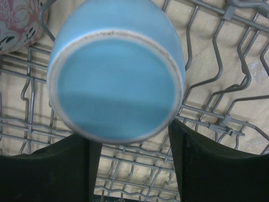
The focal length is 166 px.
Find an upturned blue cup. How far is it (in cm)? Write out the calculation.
Pixel: (115, 84)
Opposite edges: (47, 72), (185, 72)
Apparent span = 185 - 47 = 138 px
Physical span ~ 5.4 cm
Depth = focal length * physical span / apparent span = 166 * 5.4 / 138 = 6.5 cm
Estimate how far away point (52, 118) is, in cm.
20.1
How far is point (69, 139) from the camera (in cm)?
9.3
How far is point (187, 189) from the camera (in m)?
0.10
